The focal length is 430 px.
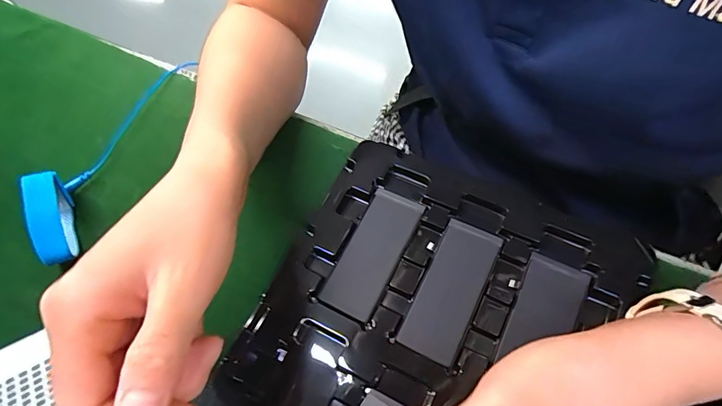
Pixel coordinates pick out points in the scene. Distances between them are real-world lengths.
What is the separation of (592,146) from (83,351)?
30.7cm

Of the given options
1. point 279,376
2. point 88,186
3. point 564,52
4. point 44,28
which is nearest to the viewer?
point 564,52

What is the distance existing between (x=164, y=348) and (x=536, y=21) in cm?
24.5

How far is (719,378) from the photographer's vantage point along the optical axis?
174 millimetres

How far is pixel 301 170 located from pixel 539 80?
0.599 feet

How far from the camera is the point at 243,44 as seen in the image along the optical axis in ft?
1.040

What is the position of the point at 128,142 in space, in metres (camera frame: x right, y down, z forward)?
(-0.200, -0.052, 0.369)

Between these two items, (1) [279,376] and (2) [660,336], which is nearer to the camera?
(2) [660,336]

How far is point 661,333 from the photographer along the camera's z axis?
0.177 metres

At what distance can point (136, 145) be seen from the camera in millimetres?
377

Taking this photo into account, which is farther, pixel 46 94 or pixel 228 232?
pixel 46 94

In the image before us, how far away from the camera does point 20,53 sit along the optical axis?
0.429 meters

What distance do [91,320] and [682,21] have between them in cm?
27.9

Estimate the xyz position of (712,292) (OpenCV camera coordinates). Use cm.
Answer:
(18.0, 4.6, 22.0)

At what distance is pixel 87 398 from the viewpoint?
158 mm

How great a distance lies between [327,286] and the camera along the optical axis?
0.949ft

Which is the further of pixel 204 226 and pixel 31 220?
pixel 31 220

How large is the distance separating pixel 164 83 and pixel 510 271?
0.338 metres

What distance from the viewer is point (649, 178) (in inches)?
12.66

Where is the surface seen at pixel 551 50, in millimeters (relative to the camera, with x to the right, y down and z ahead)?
(109, -87, 245)

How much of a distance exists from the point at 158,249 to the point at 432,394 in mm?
173

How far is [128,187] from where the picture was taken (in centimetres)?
37.7

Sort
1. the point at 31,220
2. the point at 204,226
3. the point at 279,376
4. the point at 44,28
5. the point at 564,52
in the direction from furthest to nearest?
the point at 44,28 > the point at 31,220 > the point at 279,376 > the point at 564,52 > the point at 204,226
